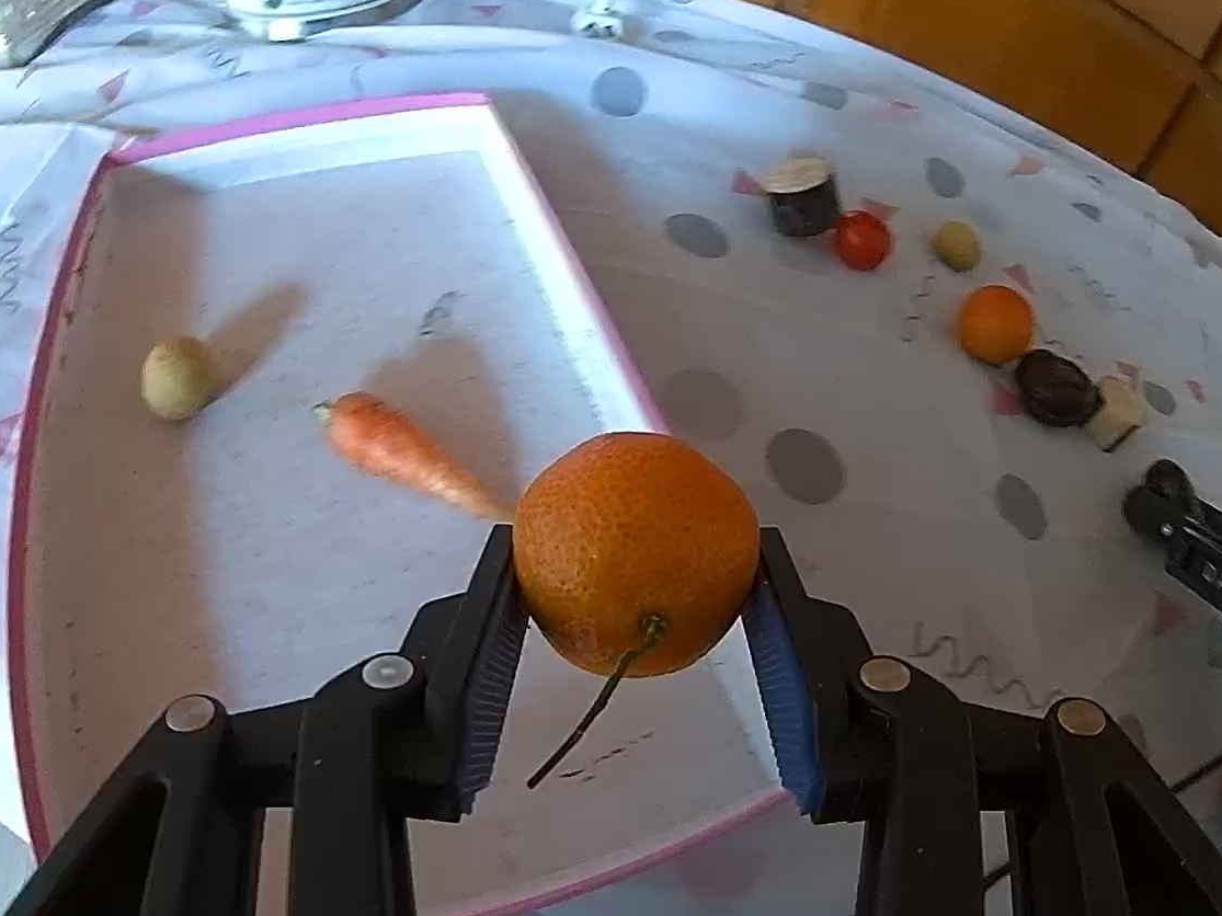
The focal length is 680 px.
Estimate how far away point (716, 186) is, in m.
0.331
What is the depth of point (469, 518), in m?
0.188
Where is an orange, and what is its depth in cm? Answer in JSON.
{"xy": [635, 530], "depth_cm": 9.5}
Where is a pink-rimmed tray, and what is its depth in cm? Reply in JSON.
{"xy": [385, 249], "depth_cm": 25.1}
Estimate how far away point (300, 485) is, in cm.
18.1
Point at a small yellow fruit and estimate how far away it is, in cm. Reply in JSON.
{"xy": [178, 381], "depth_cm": 17.0}
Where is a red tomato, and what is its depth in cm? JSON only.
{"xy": [859, 239], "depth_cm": 30.7}
